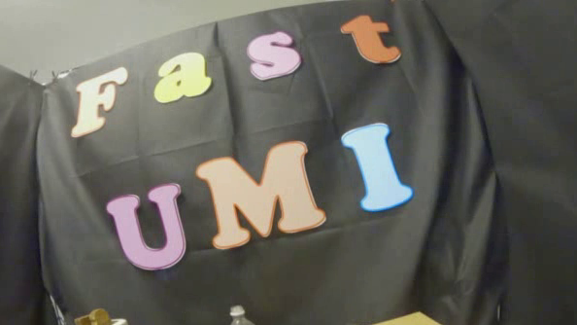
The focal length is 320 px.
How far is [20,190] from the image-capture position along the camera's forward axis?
89.1 centimetres

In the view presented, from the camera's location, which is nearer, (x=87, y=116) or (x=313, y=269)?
(x=313, y=269)

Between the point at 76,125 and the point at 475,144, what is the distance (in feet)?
4.793

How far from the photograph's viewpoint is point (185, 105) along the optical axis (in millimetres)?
1074

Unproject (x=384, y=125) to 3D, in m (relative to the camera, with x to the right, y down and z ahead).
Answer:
(0.308, -0.145, 0.997)

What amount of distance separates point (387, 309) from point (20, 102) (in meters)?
1.616

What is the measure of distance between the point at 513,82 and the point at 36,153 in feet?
5.797

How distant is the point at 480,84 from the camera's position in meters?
0.941

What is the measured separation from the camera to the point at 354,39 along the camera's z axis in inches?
45.11

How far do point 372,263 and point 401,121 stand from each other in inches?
20.60

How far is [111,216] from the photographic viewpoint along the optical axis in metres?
0.965

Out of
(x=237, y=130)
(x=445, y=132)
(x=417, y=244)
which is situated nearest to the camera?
(x=417, y=244)

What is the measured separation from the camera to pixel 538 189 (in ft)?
2.276

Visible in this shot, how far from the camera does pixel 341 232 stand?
88.9 centimetres

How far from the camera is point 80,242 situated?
36.86 inches

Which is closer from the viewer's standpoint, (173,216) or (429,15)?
(173,216)

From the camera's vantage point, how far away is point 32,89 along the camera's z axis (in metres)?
1.042

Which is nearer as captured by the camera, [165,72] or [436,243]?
[436,243]

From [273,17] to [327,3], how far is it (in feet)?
0.818

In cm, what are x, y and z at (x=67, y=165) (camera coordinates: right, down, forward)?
(-84.0, -1.8, 101.2)

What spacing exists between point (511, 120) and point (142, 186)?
122.2cm

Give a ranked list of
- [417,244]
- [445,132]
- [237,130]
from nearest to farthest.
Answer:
[417,244] → [445,132] → [237,130]

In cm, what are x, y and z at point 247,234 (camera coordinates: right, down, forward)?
(-12.3, 24.3, 92.2)
